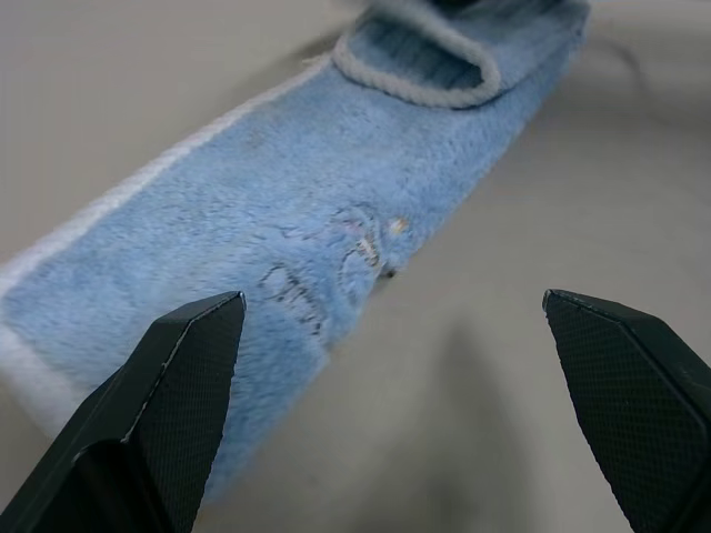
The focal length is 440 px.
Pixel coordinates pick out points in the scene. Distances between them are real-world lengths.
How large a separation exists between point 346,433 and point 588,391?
0.06m

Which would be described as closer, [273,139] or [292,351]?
[292,351]

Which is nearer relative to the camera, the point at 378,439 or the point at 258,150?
the point at 378,439

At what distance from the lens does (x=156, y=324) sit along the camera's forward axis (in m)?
0.08

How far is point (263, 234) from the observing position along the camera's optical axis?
0.12 meters

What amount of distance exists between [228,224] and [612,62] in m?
0.20

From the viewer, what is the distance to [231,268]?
0.12 meters

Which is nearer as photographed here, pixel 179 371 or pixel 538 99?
pixel 179 371

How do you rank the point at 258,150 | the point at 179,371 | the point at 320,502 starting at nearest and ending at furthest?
1. the point at 179,371
2. the point at 320,502
3. the point at 258,150

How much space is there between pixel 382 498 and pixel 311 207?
82 millimetres

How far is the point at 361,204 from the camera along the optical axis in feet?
0.44

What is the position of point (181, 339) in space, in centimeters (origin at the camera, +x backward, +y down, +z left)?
(-7.0, 1.1, 2.8)

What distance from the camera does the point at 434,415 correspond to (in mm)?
115

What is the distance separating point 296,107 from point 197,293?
0.320 feet

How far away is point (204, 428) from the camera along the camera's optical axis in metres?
0.08

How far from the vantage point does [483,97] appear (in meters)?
0.17

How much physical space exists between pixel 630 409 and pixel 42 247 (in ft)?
0.49

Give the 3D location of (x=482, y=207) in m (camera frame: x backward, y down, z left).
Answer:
(-0.162, -0.023, -0.047)

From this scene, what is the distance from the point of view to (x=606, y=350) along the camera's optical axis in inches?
3.11

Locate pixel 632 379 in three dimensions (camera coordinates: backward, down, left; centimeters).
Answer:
(-7.1, 1.8, -4.5)

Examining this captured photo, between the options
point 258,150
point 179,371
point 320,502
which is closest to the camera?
point 179,371

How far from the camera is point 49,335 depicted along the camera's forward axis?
0.11 meters
